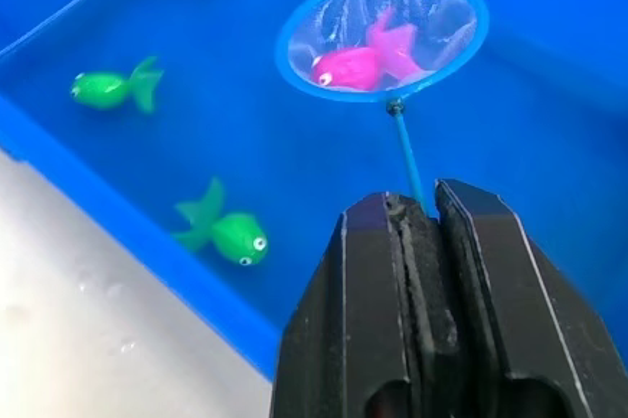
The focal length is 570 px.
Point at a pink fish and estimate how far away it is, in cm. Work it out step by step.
Position in the image: (363, 64)
Opposite edges: (338, 87), (416, 32)
Size in pixels = sqrt((416 - 338)^2 + (87 - 32)^2) = 95 px
Real size ≈ 3.5 cm
Depth = focal length * real size / size in pixels = 570 * 3.5 / 95 = 21.0 cm
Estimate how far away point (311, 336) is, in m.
0.063
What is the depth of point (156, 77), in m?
0.258
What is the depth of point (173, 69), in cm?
26.2
